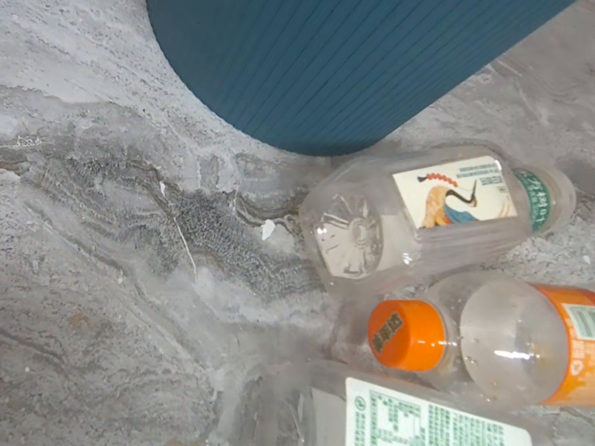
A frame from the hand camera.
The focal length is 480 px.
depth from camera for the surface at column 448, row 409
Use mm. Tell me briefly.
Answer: Estimated at 233 mm.
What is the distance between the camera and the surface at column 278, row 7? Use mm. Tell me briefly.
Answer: Depth: 217 mm.
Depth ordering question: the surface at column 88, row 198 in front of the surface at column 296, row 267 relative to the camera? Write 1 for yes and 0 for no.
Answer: 1
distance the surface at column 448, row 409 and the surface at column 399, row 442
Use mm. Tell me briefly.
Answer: Around 30 mm, point to point.
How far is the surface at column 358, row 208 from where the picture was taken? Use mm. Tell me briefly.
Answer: The camera is 247 mm from the surface at column 358, row 208.
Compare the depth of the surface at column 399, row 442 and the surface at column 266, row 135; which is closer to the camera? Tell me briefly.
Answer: The surface at column 399, row 442 is in front.
